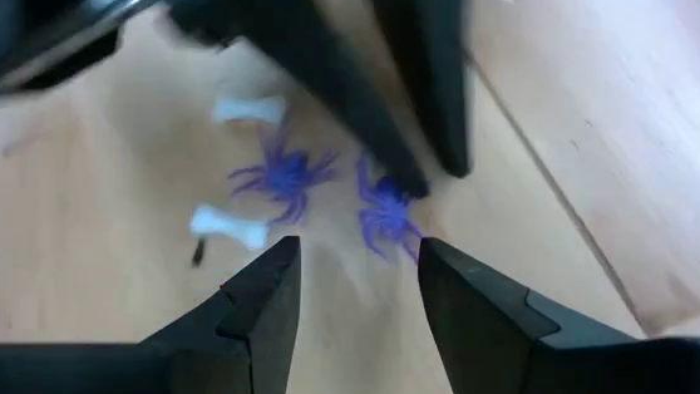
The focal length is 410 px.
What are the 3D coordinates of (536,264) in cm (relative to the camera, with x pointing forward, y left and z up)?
(11.8, -5.3, -1.9)

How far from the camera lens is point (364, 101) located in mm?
99

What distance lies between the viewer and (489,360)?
2.90 inches

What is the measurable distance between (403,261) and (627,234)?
6.3cm

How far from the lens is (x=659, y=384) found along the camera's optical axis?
42 millimetres

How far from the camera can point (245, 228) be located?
126 mm

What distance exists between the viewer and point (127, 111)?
142 mm

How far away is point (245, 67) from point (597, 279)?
12.8 cm

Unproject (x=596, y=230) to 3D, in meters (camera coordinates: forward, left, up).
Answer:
(0.119, -0.070, -0.009)

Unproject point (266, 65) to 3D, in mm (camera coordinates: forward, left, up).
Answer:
(141, 29, 46)

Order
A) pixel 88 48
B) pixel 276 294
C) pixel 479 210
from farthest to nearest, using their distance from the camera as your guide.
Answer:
1. pixel 479 210
2. pixel 88 48
3. pixel 276 294

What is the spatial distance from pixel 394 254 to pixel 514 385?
5.9 centimetres

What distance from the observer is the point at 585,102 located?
0.418ft

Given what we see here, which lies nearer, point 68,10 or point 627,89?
point 68,10

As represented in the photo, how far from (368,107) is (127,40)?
4.28 inches

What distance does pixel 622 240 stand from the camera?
0.385ft

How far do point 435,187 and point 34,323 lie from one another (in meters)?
0.14

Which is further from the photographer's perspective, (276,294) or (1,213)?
(1,213)

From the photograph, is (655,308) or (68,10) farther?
(655,308)

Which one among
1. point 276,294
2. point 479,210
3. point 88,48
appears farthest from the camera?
point 479,210

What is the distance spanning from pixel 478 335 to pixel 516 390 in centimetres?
1.2

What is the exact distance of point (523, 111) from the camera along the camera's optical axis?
0.13m

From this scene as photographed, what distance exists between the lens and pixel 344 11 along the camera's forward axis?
143 mm
